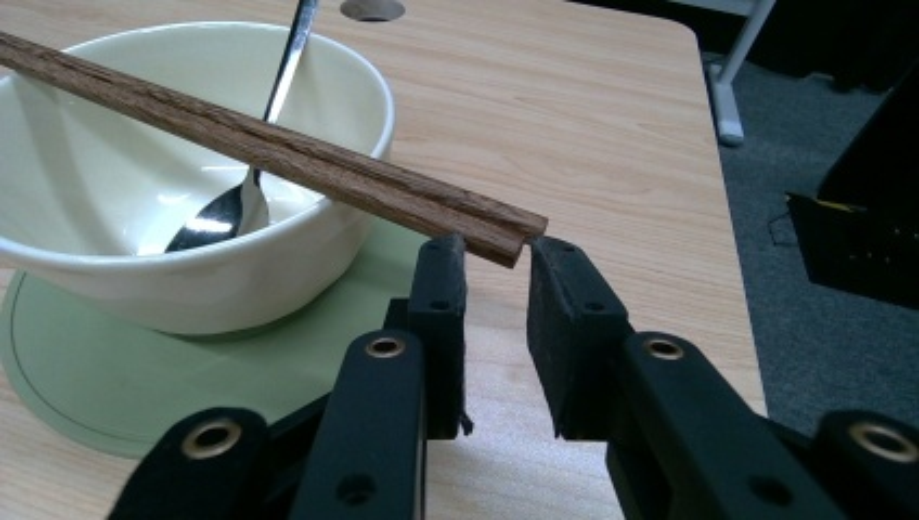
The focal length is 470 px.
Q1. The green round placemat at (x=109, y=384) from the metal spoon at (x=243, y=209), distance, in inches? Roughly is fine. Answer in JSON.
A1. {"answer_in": 3}

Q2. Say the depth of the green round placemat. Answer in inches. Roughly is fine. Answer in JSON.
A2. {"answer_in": 6}

